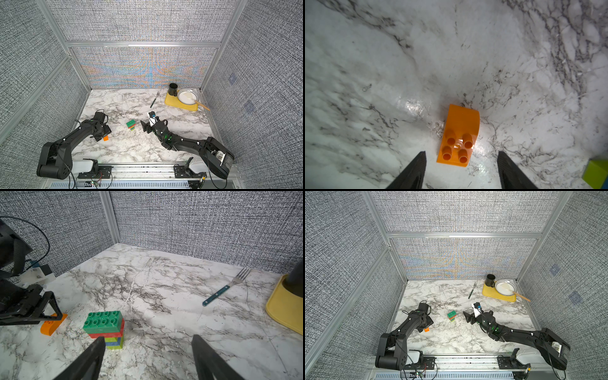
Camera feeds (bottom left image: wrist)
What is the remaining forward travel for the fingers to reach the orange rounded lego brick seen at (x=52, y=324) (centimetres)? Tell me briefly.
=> 15.2 centimeters.
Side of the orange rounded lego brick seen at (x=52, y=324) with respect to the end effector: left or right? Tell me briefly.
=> Easy: left.
